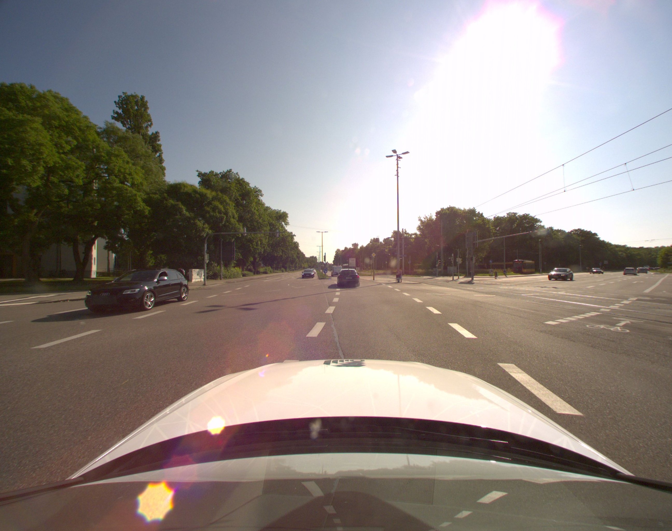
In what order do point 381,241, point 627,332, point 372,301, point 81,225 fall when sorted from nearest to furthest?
point 627,332
point 372,301
point 81,225
point 381,241

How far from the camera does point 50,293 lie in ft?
59.1

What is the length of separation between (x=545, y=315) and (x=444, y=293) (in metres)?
8.13

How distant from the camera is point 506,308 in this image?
393 inches

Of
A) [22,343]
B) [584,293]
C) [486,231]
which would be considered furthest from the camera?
[486,231]

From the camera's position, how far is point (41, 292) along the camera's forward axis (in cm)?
1880

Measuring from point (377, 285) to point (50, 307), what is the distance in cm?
2019

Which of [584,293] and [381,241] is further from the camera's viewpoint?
[381,241]

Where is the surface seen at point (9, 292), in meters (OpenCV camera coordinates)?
(-24.08, 2.02, 18.30)

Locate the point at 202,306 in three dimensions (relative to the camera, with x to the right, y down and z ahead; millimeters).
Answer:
(-5882, 1799, 10681)

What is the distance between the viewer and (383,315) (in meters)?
8.30

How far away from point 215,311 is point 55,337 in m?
4.04

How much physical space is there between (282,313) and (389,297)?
680 centimetres

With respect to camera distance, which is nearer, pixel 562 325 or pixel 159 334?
pixel 159 334

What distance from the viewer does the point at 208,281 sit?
31316 mm

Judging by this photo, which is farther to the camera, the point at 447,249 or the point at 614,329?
the point at 447,249

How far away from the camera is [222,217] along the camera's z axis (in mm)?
30687

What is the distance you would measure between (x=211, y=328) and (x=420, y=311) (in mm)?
6686

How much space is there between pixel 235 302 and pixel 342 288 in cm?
882

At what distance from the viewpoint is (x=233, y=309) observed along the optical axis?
9.88m

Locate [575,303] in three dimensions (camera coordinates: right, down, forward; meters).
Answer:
(11.33, 1.87, 12.11)

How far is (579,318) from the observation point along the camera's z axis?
318 inches

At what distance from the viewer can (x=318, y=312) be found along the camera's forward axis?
29.0 feet
